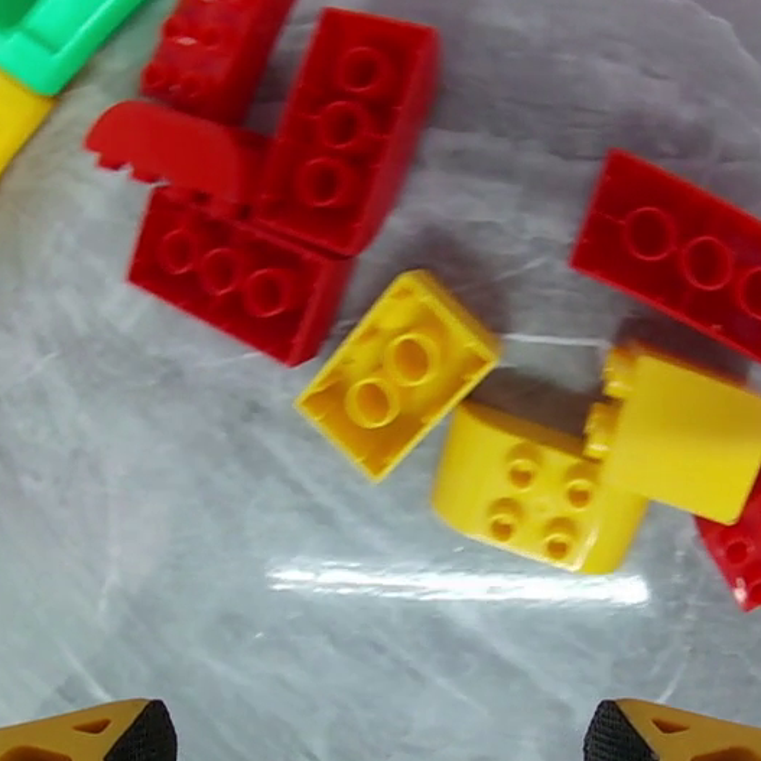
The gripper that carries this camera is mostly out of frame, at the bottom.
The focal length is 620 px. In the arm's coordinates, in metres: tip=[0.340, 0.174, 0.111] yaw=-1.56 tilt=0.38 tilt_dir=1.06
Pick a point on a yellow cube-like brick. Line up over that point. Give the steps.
Yellow cube-like brick: at (682, 438)
Spot straight below the gripper: (481, 536)
Offset right in the image: about 0.047 m
Offset up in the image: about 0.034 m
Image right, in the arm's axes = (cos(yaw), sin(yaw)) = (cos(-1.56), sin(-1.56)) = (0.011, -1.000)
Image up, in the arm's axes = (-sin(yaw), cos(yaw)) = (1.000, 0.011)
Move = offset right * image right + offset up * image up = 0.047 * (0.011, -1.000) + 0.034 * (1.000, 0.011) = (0.035, -0.047) m
Target = tip + move = (0.340, 0.174) + (0.035, -0.047) = (0.375, 0.127) m
Length of the move = sqrt(0.035^2 + (-0.047)^2) = 0.059 m
Lined up already (within 0.02 m)? 0.059 >= 0.02, so no
